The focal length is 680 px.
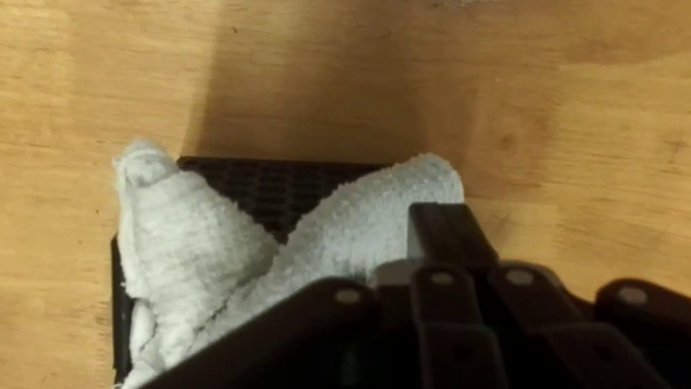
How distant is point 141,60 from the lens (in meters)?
0.343

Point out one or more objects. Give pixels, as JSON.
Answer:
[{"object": "towel", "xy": [187, 236]}]

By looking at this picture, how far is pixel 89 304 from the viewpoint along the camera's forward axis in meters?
0.378

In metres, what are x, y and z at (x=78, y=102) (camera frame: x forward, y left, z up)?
(0.347, 0.139, 0.048)

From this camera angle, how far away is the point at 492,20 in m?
0.348

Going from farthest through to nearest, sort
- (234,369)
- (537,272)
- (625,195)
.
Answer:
(625,195) → (537,272) → (234,369)

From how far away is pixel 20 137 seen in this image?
35.0cm

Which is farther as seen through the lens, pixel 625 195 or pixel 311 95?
pixel 625 195

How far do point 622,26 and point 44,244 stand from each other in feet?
1.075

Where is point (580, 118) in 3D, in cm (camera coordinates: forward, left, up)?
(36.5, -12.4, 4.1)

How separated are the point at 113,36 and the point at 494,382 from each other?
0.985 ft

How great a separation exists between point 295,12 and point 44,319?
0.220m

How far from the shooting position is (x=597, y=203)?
380 mm

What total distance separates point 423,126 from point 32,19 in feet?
0.680

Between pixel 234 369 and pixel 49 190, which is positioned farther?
pixel 49 190

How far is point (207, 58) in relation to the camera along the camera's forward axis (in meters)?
0.345

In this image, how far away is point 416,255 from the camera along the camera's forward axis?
15.1cm

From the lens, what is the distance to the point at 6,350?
0.383 metres
